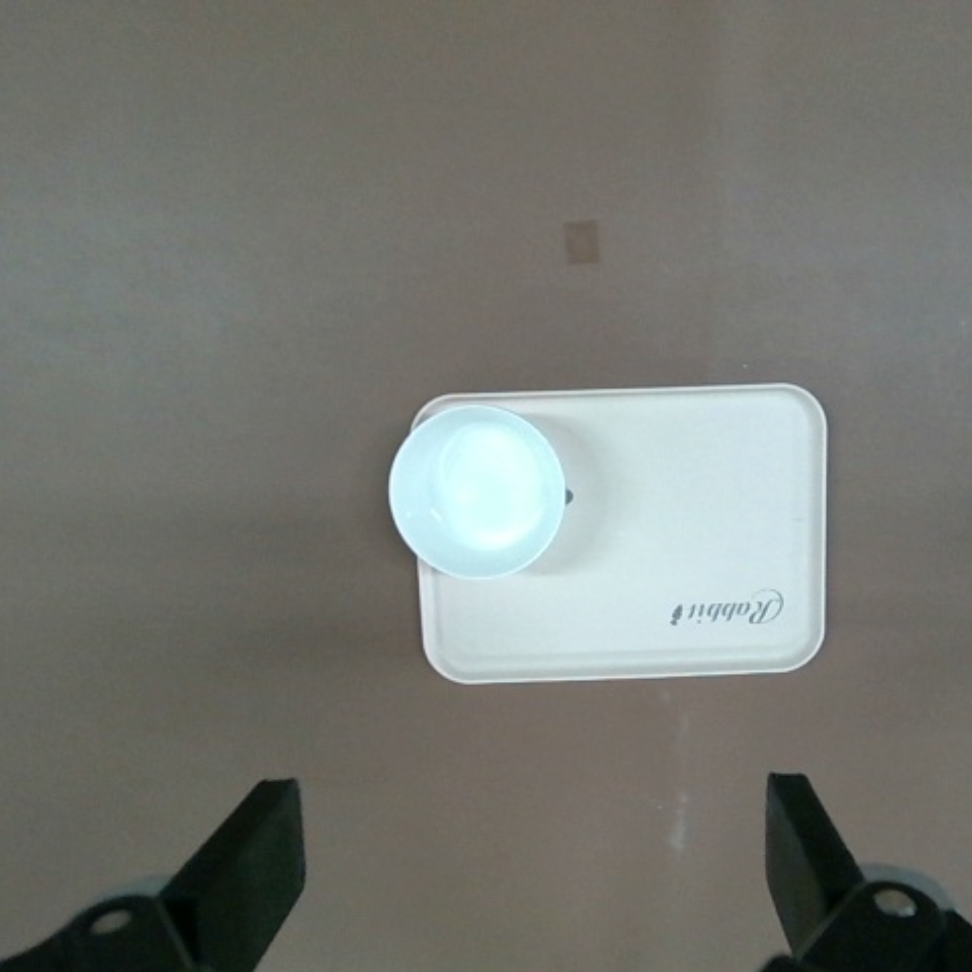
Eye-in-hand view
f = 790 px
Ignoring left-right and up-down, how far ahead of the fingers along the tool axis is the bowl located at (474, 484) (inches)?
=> 16.1
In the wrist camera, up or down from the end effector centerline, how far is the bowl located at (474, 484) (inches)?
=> up: 1.3
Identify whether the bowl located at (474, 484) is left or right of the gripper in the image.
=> left
